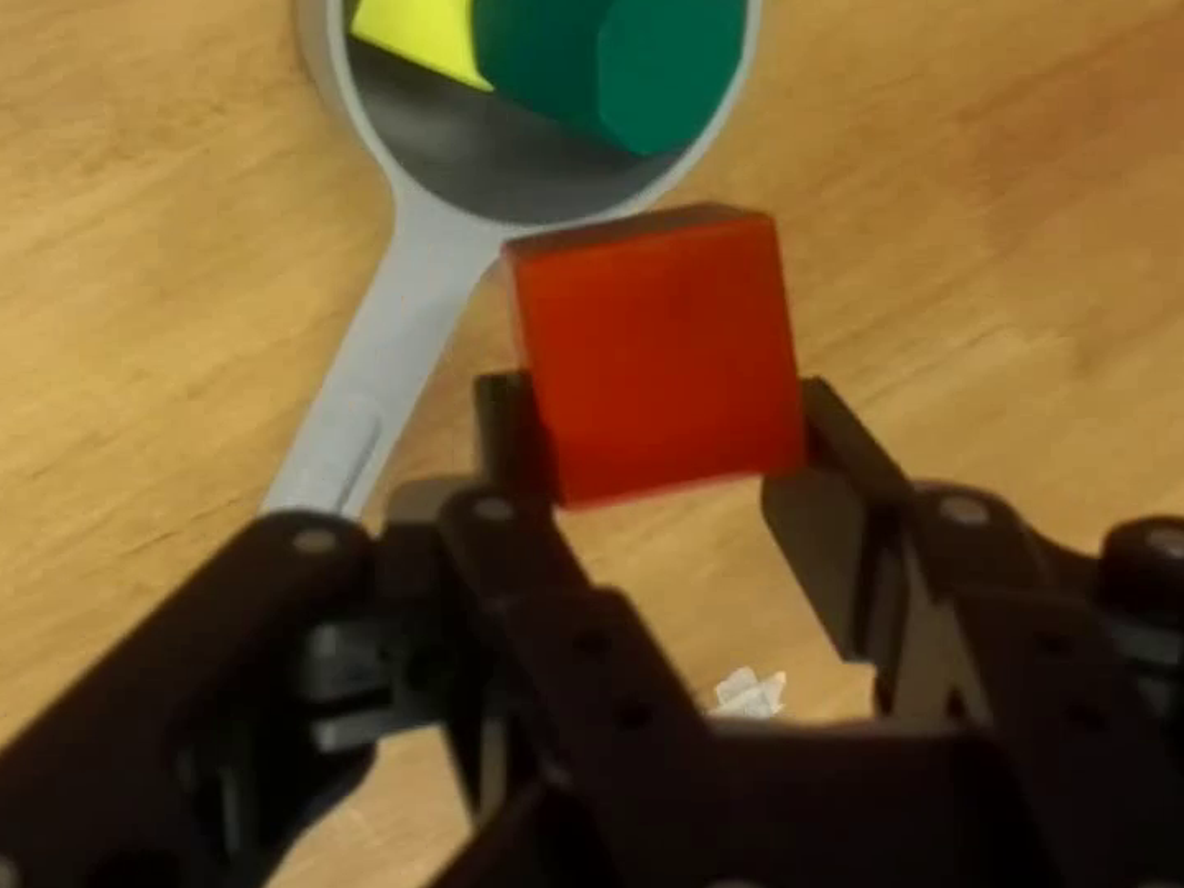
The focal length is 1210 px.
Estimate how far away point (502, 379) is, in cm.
16.3
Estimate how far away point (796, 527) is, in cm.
15.6
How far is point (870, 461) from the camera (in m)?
0.14
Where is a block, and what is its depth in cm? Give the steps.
Location: (658, 359)
Edge pixels: (529, 376), (792, 330)
Apparent size = sqrt((792 - 529)**2 + (376 - 330)**2) = 267 px
Physical size ~ 3.3 cm
Distance = focal length * physical size / apparent size = 1210 * 3.3 / 267 = 15.0 cm
